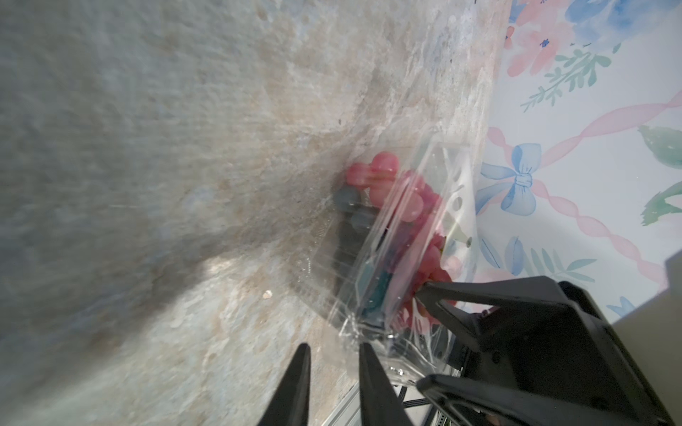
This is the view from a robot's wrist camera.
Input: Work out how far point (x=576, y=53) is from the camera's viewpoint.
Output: About 0.421m
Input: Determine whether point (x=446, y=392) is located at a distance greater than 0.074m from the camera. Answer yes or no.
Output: Yes
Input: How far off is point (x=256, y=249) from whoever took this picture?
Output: About 0.126m
